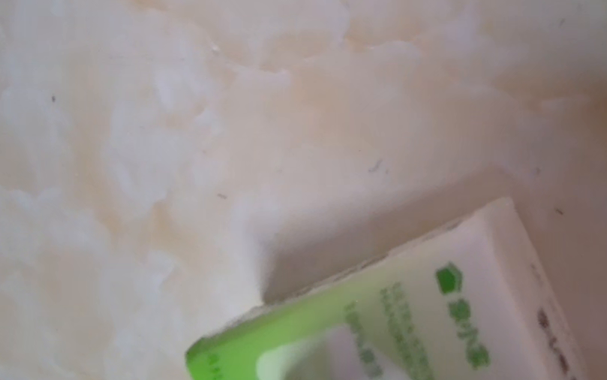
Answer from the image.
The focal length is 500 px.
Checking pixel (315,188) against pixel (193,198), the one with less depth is pixel (315,188).
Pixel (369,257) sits 11.8 cm from the camera.
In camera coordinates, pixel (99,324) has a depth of 17.3 cm.
